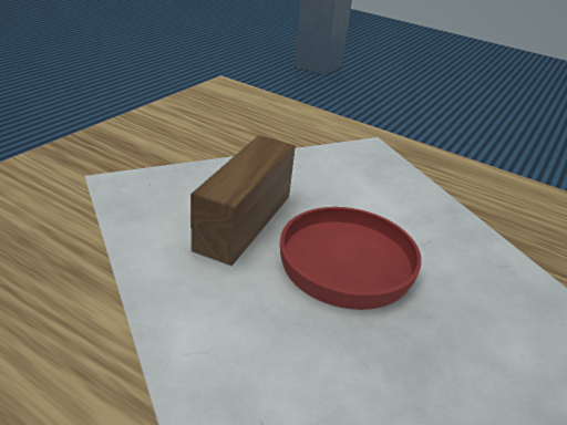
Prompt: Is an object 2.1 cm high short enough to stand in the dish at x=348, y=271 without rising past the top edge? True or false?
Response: false

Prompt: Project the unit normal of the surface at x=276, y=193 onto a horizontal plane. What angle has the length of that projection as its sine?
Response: 90 deg

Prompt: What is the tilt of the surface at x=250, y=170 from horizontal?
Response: 0 deg

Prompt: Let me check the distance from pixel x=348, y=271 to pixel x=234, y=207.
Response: 7.7 cm

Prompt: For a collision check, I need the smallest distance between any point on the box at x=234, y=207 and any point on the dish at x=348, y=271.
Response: 1.6 cm

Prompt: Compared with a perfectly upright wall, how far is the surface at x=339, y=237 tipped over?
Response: 90 deg

